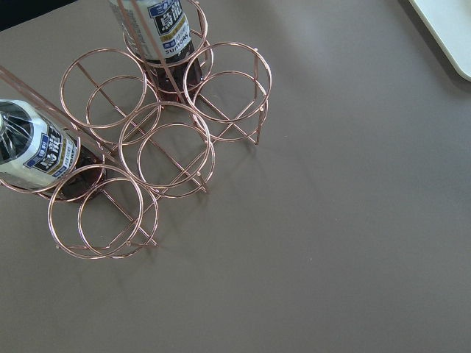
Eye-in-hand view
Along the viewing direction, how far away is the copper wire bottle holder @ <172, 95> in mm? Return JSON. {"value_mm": 432}
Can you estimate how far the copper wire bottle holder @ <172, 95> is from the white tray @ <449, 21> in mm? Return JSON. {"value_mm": 395}
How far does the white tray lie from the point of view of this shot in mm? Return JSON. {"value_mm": 473}
